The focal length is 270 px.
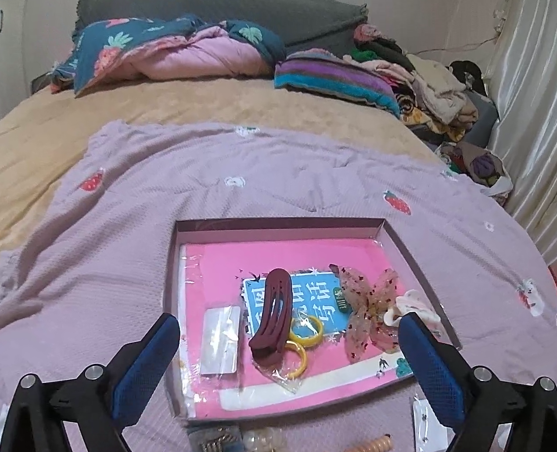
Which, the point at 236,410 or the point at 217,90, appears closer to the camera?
the point at 236,410

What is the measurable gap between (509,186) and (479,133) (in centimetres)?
50.4

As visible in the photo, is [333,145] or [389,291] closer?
[389,291]

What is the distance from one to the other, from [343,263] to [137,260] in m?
0.263

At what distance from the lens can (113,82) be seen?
913 mm

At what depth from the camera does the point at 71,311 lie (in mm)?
227

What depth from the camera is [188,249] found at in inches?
12.85

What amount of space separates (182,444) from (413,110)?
6.104 ft

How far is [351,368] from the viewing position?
241mm

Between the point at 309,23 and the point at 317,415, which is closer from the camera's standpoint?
the point at 317,415

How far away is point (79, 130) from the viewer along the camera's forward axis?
0.578m

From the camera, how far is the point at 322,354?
0.250 metres

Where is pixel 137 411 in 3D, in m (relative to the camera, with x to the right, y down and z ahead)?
(-0.046, 0.058, 0.062)

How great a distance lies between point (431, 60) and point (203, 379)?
2.332 metres

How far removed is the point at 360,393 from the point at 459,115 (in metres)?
1.913

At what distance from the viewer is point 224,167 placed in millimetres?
468

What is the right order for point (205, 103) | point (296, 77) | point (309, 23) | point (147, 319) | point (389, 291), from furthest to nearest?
point (309, 23), point (296, 77), point (205, 103), point (389, 291), point (147, 319)

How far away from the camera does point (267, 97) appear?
2.990 ft

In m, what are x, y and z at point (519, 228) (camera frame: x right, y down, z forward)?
(0.666, -0.008, 0.526)

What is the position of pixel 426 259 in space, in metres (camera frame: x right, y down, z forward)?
(0.238, 0.052, 0.386)

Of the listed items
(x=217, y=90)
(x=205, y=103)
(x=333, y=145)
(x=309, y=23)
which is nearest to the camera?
(x=333, y=145)

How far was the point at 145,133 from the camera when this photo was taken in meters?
0.513

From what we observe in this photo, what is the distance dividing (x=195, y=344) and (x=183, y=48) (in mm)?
1190
